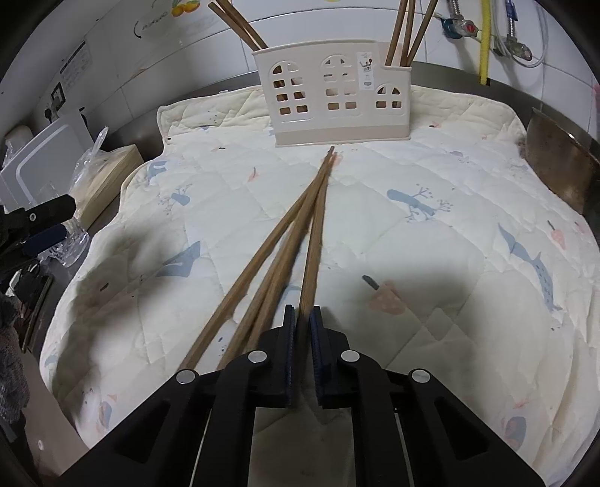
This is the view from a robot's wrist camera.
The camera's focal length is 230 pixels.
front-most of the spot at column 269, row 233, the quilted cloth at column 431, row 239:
The quilted cloth at column 431, row 239
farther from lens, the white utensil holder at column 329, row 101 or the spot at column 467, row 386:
The white utensil holder at column 329, row 101
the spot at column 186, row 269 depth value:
17cm
